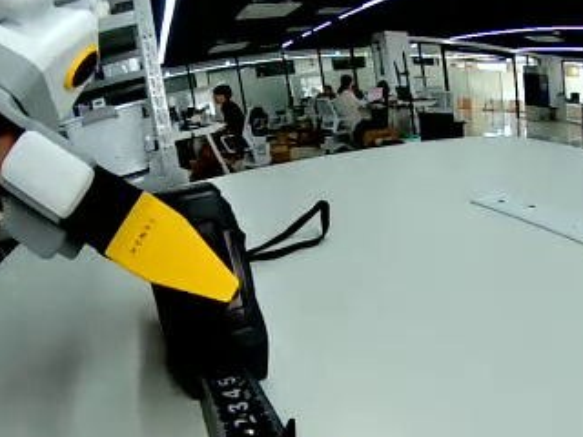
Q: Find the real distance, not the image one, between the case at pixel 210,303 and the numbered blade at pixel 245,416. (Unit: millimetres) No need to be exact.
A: 49
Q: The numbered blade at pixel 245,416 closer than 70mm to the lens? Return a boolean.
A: False
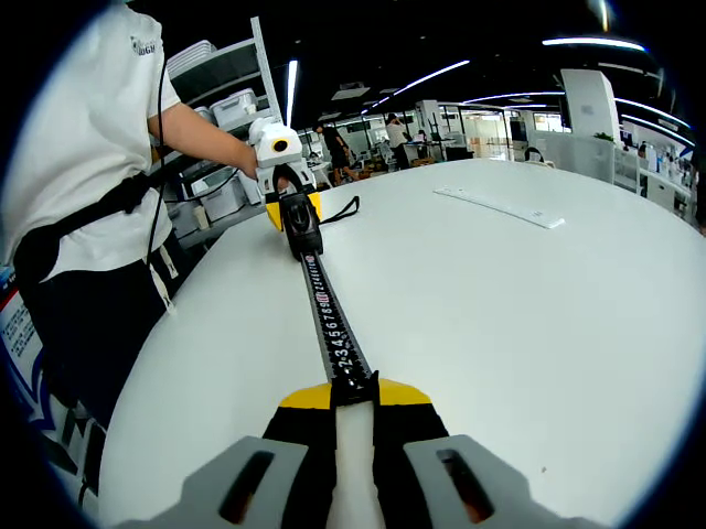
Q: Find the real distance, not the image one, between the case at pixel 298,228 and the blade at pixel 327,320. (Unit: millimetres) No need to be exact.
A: 156
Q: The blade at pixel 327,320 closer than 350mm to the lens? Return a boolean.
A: True
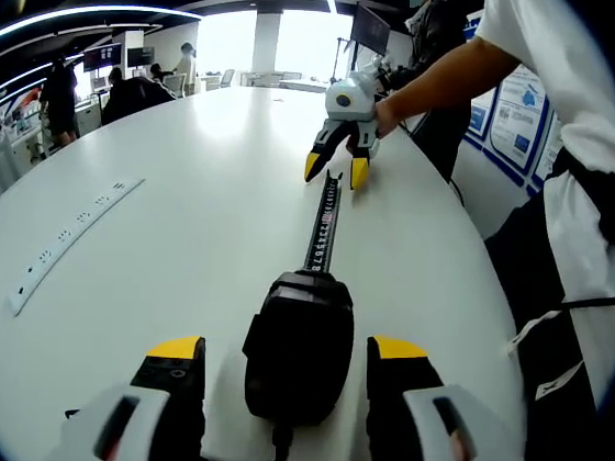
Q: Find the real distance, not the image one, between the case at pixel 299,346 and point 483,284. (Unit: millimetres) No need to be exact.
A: 280
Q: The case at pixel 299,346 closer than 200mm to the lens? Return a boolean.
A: True
